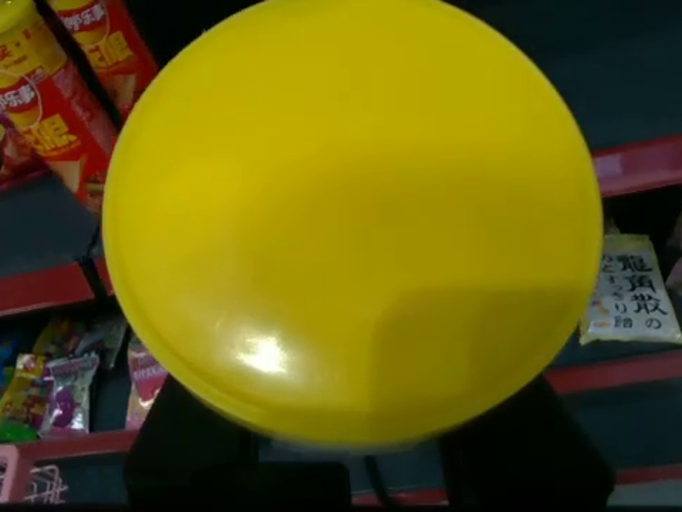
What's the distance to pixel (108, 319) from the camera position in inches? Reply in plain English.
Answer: Looks like 36.4 inches.
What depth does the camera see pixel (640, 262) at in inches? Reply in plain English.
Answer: Maybe 30.0 inches.
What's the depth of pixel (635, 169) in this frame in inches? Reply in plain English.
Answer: About 15.0 inches.
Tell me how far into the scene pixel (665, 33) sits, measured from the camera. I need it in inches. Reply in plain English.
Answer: It's roughly 18.3 inches from the lens.
